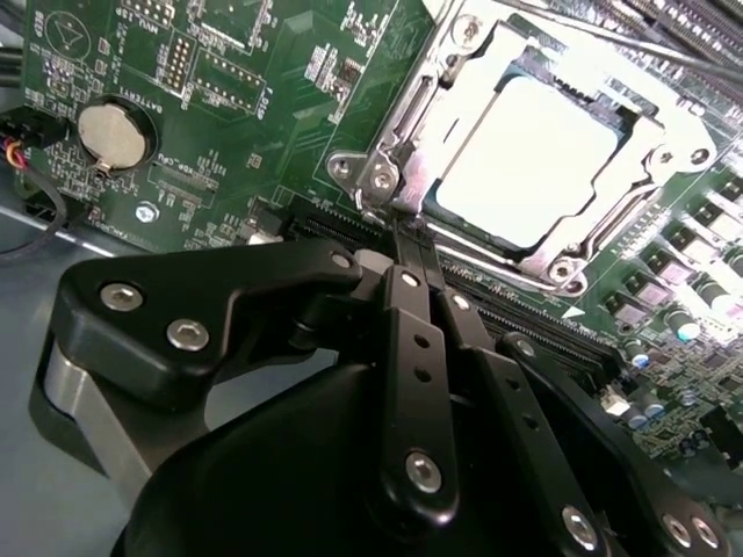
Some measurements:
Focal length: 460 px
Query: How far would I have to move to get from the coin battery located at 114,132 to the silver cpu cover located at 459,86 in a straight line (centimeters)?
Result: Around 10.2 centimeters.
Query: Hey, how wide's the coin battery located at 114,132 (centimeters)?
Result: Around 2.3 centimeters.
